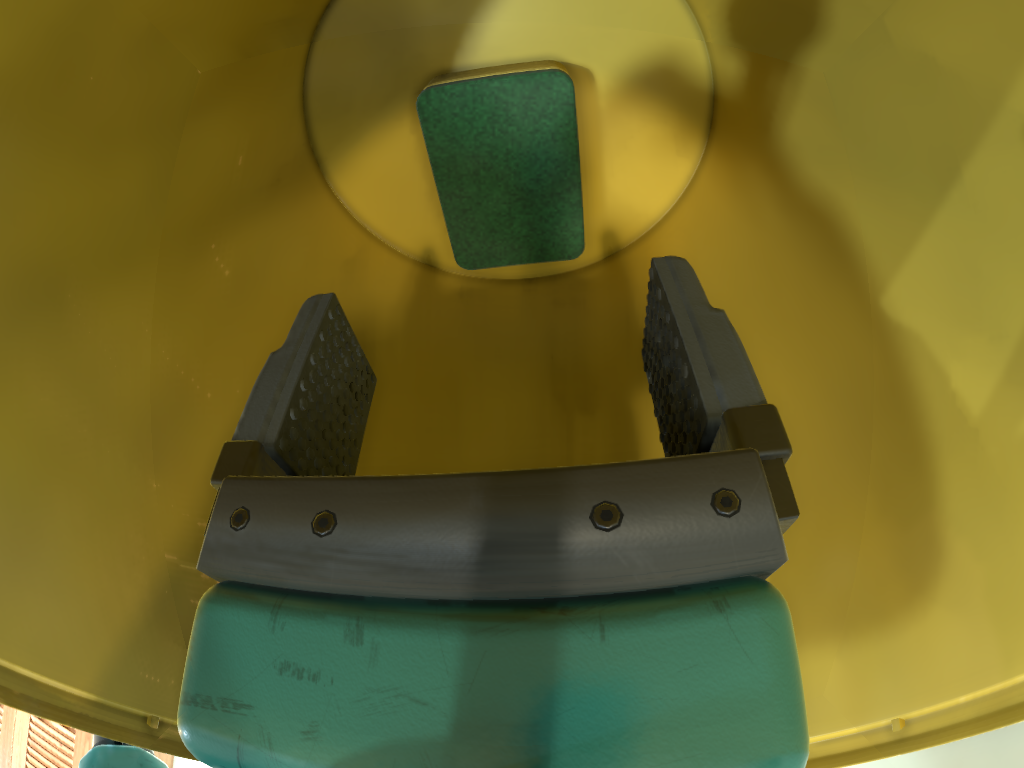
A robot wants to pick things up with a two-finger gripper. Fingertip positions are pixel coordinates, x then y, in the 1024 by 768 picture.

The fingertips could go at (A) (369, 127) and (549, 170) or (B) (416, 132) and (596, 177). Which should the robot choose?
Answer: B

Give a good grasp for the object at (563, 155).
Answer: [[421, 172], [597, 150]]

